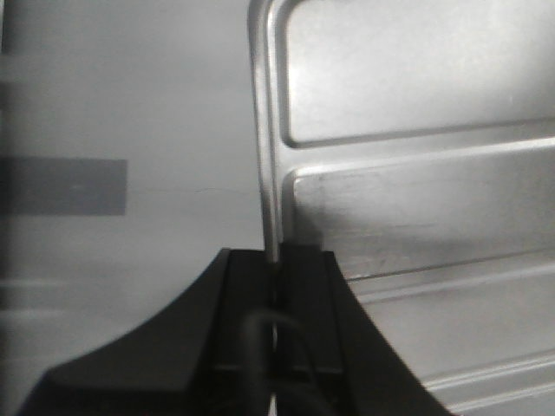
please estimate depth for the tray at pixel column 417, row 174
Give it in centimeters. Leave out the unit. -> 14.4
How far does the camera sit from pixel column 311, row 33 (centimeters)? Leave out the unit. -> 12.9
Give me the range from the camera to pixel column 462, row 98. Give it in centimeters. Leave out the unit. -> 14.0
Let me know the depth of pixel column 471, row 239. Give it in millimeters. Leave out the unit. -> 152
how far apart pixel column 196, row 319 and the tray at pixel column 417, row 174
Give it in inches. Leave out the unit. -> 3.7
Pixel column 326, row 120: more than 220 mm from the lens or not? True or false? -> False.
